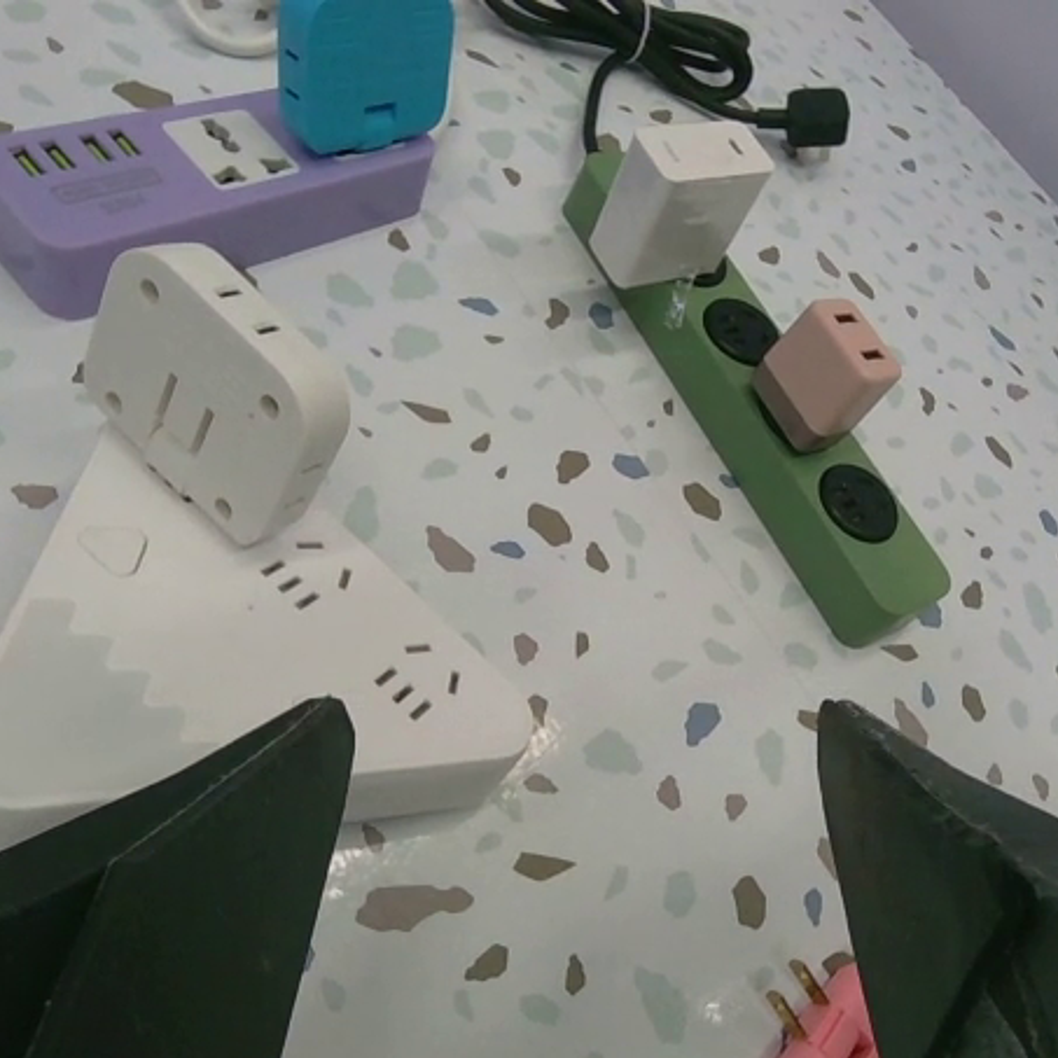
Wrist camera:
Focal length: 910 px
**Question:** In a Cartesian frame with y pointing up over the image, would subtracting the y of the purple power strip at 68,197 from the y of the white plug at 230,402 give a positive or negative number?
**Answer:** negative

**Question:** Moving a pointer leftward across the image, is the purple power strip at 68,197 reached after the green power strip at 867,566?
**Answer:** yes

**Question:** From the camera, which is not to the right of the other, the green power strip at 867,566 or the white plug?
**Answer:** the white plug

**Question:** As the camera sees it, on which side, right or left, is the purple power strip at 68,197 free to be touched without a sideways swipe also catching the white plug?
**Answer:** left

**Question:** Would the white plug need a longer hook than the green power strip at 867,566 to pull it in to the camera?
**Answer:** no

